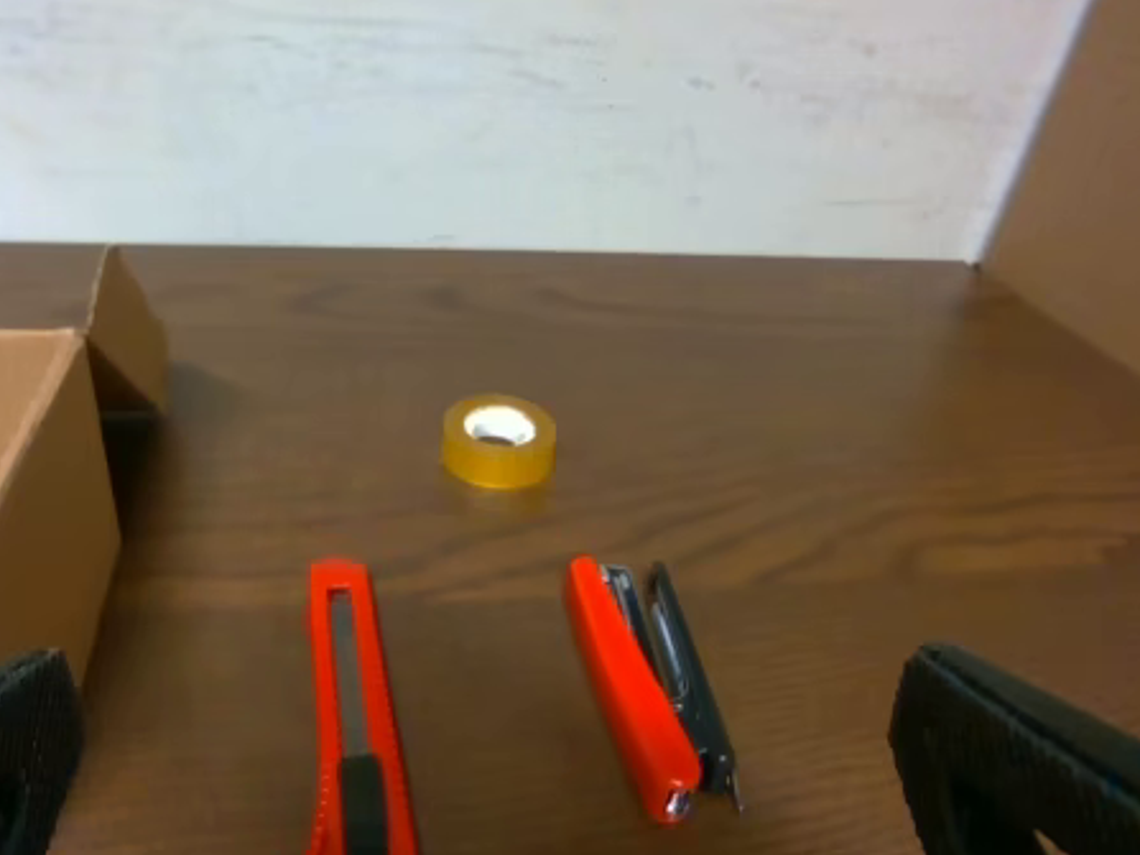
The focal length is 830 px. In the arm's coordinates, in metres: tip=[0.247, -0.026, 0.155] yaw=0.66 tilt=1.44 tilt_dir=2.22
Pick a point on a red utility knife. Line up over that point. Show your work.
Red utility knife: pixel (646, 675)
Going straight down, the gripper lands: below the image
Gap right in the image ≈ 0.069 m
Gap up in the image ≈ 0.130 m
Image right, in the arm's axes = (cos(yaw), sin(yaw)) = (cos(0.66), sin(0.66)) = (0.790, 0.613)
Image up, in the arm's axes = (-sin(yaw), cos(yaw)) = (-0.613, 0.790)
Move = gap right * image right + gap up * image up = 0.069 * (0.790, 0.613) + 0.130 * (-0.613, 0.790) = (-0.025, 0.145) m
New position = tip + move = (0.247, -0.026) + (-0.025, 0.145) = (0.222, 0.119) m
Length of the move = sqrt((-0.025)^2 + 0.145^2) = 0.147 m
Lined up to begin with (within 0.02 m)? 0.147 >= 0.02, so no
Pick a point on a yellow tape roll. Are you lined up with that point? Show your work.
Yellow tape roll: pixel (493, 427)
Going straight down, the gripper lands: below the image
Gap right in the image ≈ 0.020 m
Gap up in the image ≈ 0.287 m
Image right, in the arm's axes = (cos(yaw), sin(yaw)) = (cos(0.66), sin(0.66)) = (0.790, 0.613)
Image up, in the arm's axes = (-sin(yaw), cos(yaw)) = (-0.613, 0.790)
Move = gap right * image right + gap up * image up = 0.020 * (0.790, 0.613) + 0.287 * (-0.613, 0.790) = (-0.160, 0.239) m
New position = tip + move = (0.247, -0.026) + (-0.160, 0.239) = (0.087, 0.213) m
Length of the move = sqrt((-0.160)^2 + 0.239^2) = 0.288 m
Lined up (within 0.02 m)? 0.288 >= 0.02, so no
